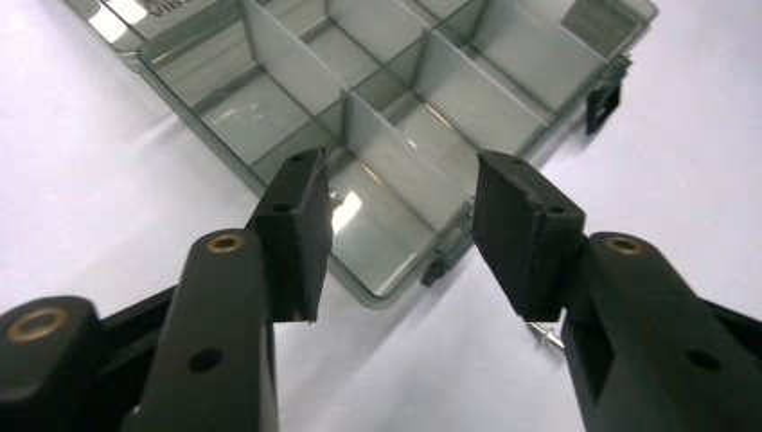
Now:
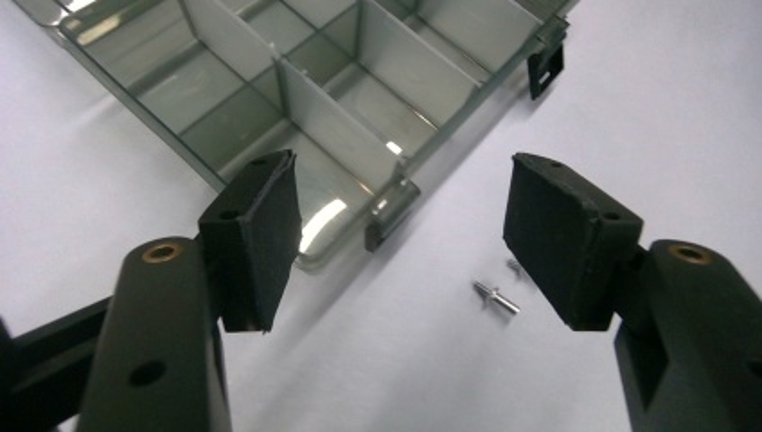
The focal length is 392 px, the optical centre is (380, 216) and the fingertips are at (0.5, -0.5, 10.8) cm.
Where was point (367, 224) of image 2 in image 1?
[430, 262]
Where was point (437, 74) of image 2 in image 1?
[500, 110]
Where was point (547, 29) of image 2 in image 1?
[610, 68]
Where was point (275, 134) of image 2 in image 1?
[332, 160]
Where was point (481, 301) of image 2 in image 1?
[535, 341]
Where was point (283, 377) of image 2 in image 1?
[336, 411]
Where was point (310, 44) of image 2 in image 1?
[376, 76]
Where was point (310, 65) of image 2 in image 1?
[370, 93]
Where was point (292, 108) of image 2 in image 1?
[351, 137]
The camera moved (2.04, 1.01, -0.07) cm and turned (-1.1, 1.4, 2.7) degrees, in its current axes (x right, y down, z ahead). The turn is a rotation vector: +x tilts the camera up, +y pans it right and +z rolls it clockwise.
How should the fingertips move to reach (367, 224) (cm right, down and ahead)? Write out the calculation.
Match in image 1: (430, 262)
Lens distortion: small
Corrected for the turn = (430, 262) rotated by (1.1, -1.4, -2.7) degrees = (422, 252)
Shift in x = 422 − 367 = 55 px
Pixels from centre = 422 − 380 = 42 px
Depth = (focal length × move right − pixels from centre × move ahead) ÷ shift = (392 × 2.04 − 42 × (-0.07)) ÷ 55 = (799.68 − (-2.94)) ÷ 55 = 802.62 ÷ 55 = 14.6 cm
Right of the camera = (x − centre x) × depth ÷ focal length = (367 − 380) × 14.6 ÷ 392 = -0.5 cm
Down from the camera = (y − centre y) × depth ÷ focal length = (224 − 216) × 14.6 ÷ 392 = 0.3 cm
Offset = (right, down, depth) − fingertips = (-0.5, 0.3, 14.6) − (0.5, -0.5, 10.8) = (-1.0, 0.8, 3.8) cm
Between the fingers? no
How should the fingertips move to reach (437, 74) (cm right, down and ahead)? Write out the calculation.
Match in image 1: (500, 110)
Lens distortion: small
Corrected for the turn = (500, 110) rotated by (1.1, -1.4, -2.7) degrees = (485, 97)
Shift in x = 485 − 437 = 48 px
Pixels from centre = 485 − 380 = 105 px
Depth = (focal length × move right − pixels from centre × move ahead) ÷ shift = (392 × 2.04 − 105 × (-0.07)) ÷ 48 = (799.68 − (-7.35)) ÷ 48 = 807.03 ÷ 48 = 16.8 cm
Right of the camera = (x − centre x) × depth ÷ focal length = (437 − 380) × 16.8 ÷ 392 = 2.4 cm
Down from the camera = (y − centre y) × depth ÷ focal length = (74 − 216) × 16.8 ÷ 392 = -6.1 cm
Offset = (right, down, depth) − fingertips = (2.4, -6.1, 16.8) − (0.5, -0.5, 10.8) = (1.9, -5.6, 6.0) cm
Between the fingers? no
